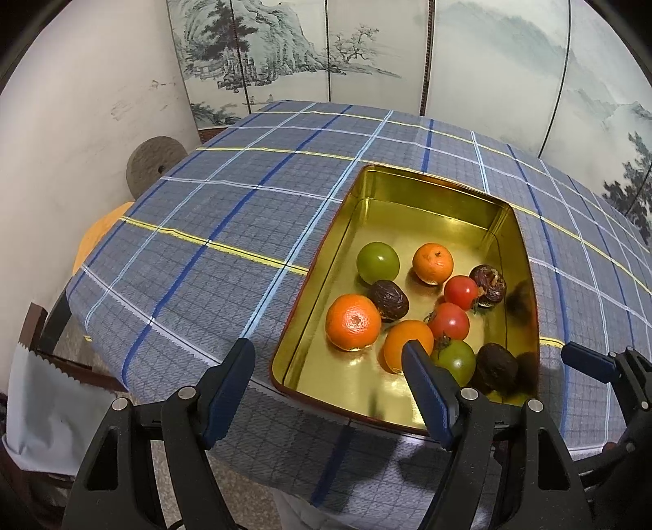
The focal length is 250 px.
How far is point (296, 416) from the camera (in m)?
0.157
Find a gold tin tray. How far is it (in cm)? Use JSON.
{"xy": [401, 208], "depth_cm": 27.4}
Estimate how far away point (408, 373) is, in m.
0.101
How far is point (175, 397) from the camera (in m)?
0.066
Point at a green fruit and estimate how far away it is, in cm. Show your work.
Pixel: (377, 262)
Edge pixels: (356, 266), (398, 258)
Apparent span = √((398 - 356)² + (266 - 258)²) = 43 px
Physical span ≈ 3.5 cm
Distance from the camera = focal length · physical span / apparent span = 250 · 3.5 / 43 = 20.3 cm
